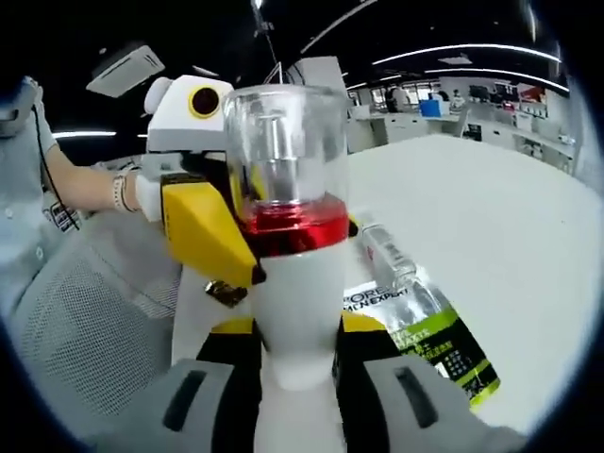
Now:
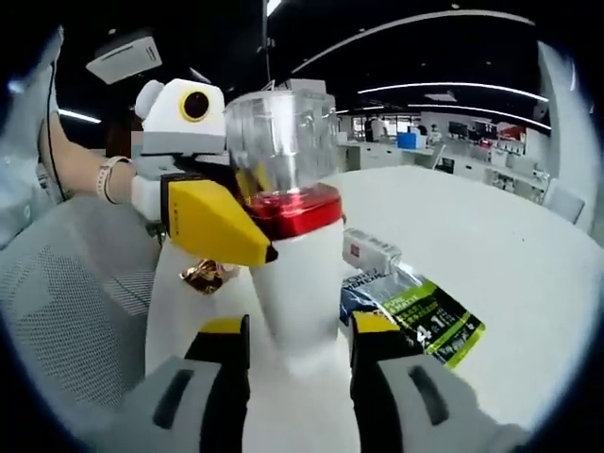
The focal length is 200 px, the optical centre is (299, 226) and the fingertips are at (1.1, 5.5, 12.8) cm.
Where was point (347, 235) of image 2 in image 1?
[367, 235]
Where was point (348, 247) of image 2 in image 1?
[365, 248]
